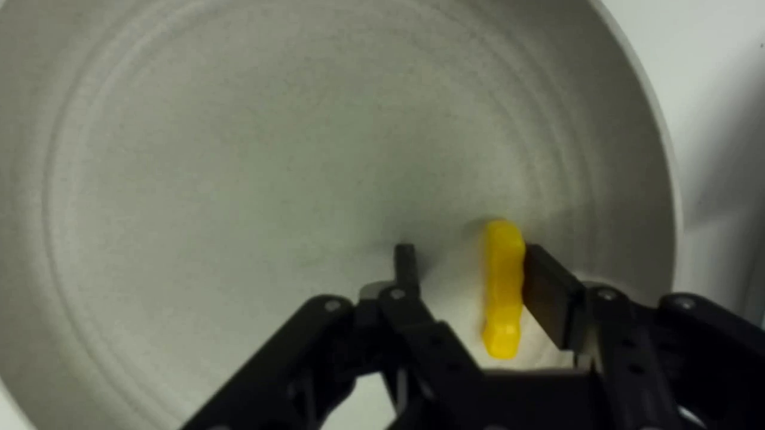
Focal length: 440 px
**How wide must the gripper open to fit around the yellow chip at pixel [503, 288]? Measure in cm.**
About 1.4 centimetres, judging by the image.

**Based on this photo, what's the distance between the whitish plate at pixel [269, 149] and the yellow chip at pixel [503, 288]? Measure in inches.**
That's roughly 4.1 inches.

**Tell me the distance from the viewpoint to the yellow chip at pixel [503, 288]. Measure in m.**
Roughly 0.164 metres.

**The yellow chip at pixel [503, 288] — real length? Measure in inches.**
2.2 inches, roughly.

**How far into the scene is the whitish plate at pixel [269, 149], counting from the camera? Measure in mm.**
Somewhere near 171 millimetres.

